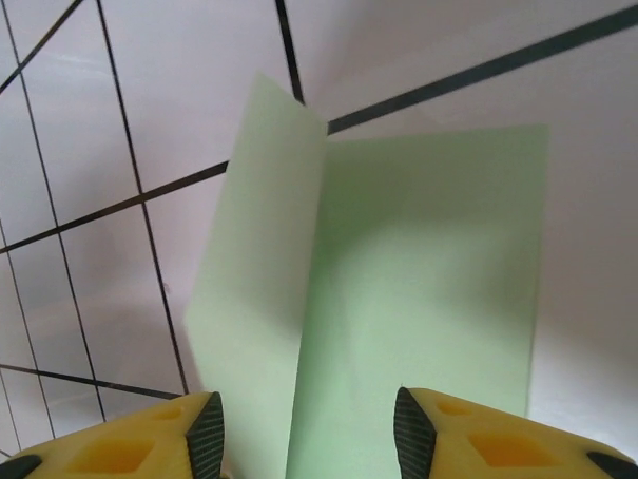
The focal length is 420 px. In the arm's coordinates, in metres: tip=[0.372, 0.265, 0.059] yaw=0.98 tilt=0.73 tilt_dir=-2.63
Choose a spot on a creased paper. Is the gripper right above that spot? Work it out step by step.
Creased paper: at (417, 297)
Where the gripper would land: (399, 350)
Gap right in the picture ≈ 0.006 m
Gap up in the picture ≈ 0.018 m
Picture right, in the arm's axes = (cos(yaw), sin(yaw)) = (cos(0.98), sin(0.98)) = (0.557, 0.830)
Picture up, in the arm's axes = (-sin(yaw), cos(yaw)) = (-0.830, 0.557)
Move = gap right × picture right + gap up × picture up = 0.006 × (0.557, 0.830) + 0.018 × (-0.830, 0.557) = (-0.012, 0.015) m
Goal = tip + move = (0.372, 0.265) + (-0.012, 0.015) = (0.360, 0.280) m
Distance to move = √((-0.012)² + 0.015²) = 0.019 m
Lined up (within 0.02 m)? 0.019 < 0.02, so yes
